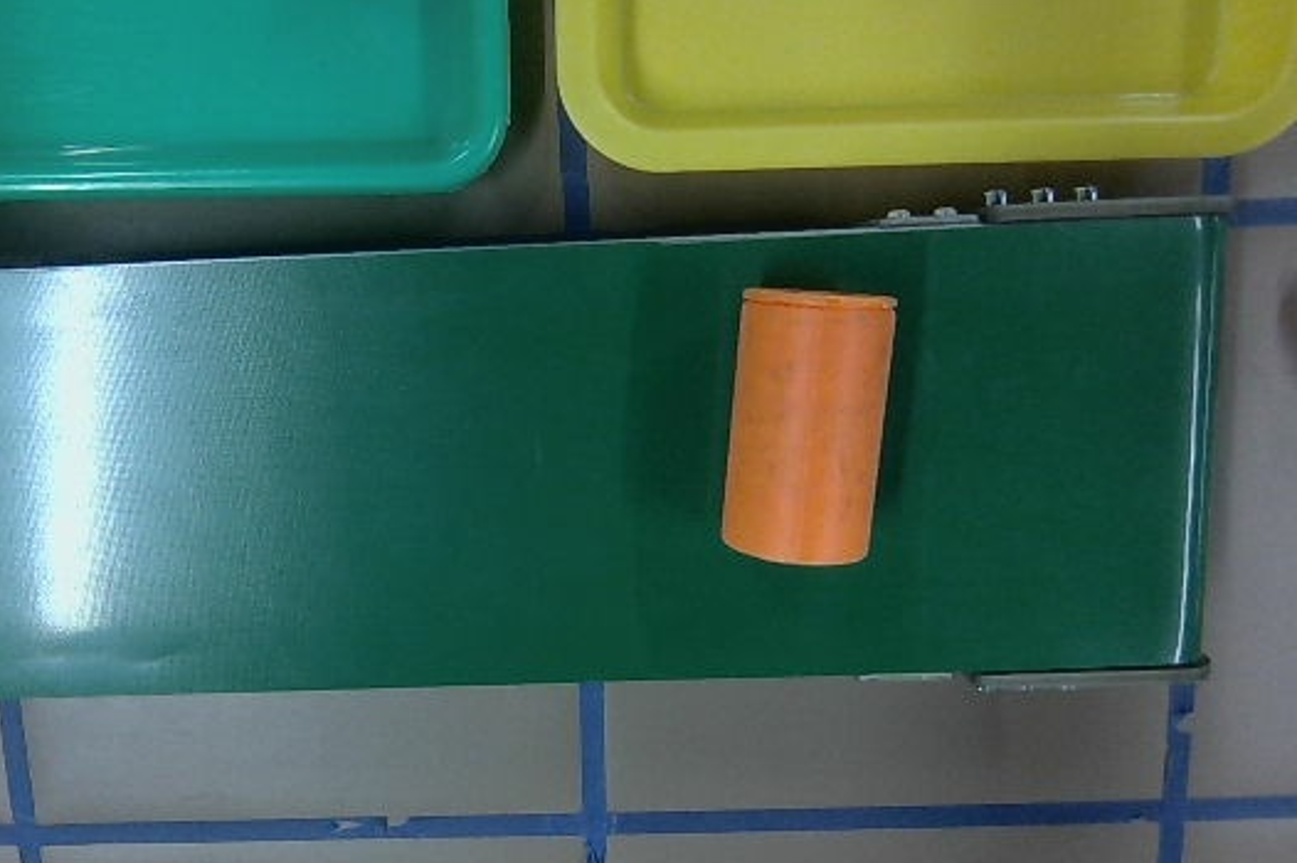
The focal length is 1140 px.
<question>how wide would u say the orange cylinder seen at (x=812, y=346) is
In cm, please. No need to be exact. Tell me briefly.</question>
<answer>It measures about 4 cm.</answer>
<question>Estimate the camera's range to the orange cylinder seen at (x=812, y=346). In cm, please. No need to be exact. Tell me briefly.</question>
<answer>Roughly 34 cm from the viewpoint.</answer>
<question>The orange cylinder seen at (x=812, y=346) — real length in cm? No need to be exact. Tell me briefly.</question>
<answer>Maybe 8 cm.</answer>
